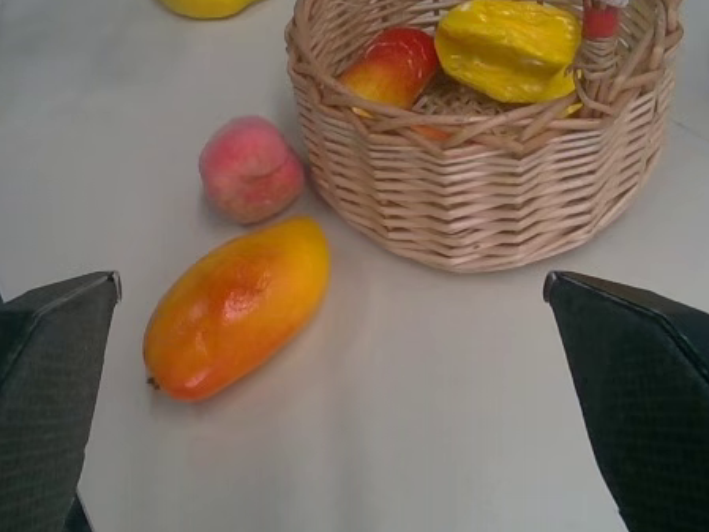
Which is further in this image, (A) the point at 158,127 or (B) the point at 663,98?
(A) the point at 158,127

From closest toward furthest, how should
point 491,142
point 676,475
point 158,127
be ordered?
1. point 676,475
2. point 491,142
3. point 158,127

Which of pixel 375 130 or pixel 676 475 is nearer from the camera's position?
pixel 676 475

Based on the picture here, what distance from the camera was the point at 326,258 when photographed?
31.4cm

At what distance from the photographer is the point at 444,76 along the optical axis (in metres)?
0.41

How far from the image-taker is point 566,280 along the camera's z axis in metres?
0.10

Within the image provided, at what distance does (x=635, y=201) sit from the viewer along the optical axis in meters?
0.36

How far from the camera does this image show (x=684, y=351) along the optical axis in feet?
0.24

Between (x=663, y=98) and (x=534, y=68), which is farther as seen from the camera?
(x=534, y=68)

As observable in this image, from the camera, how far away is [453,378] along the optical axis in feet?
1.01

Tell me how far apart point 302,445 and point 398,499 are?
51mm

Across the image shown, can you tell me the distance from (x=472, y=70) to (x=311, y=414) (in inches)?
8.91

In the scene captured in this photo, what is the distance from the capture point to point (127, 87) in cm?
48.2

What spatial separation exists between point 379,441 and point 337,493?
0.03 meters

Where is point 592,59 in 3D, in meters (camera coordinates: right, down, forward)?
(0.092, -0.081, 0.245)

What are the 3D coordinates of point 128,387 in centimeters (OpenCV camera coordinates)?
(-12.0, 6.5, 32.2)

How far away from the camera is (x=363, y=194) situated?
0.32 metres

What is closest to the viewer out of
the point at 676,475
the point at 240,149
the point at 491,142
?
the point at 676,475

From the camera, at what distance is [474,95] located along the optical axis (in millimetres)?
407

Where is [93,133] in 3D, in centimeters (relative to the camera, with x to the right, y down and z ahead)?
(-19.9, -10.1, 45.2)

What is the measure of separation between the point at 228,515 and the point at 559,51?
30.5 cm

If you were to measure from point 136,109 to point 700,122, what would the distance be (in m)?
0.39

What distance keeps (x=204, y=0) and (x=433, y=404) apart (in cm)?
39.3
